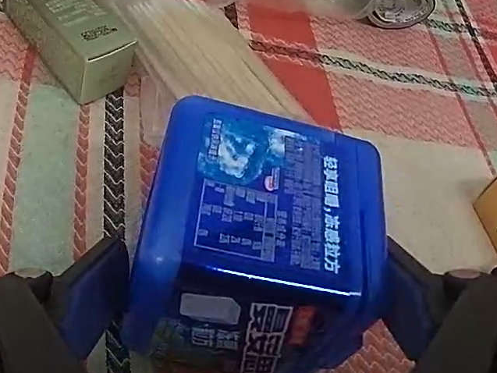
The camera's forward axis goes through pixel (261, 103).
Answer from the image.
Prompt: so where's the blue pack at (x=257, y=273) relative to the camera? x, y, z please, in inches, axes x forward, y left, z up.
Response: 4.4, -0.1, -1.3

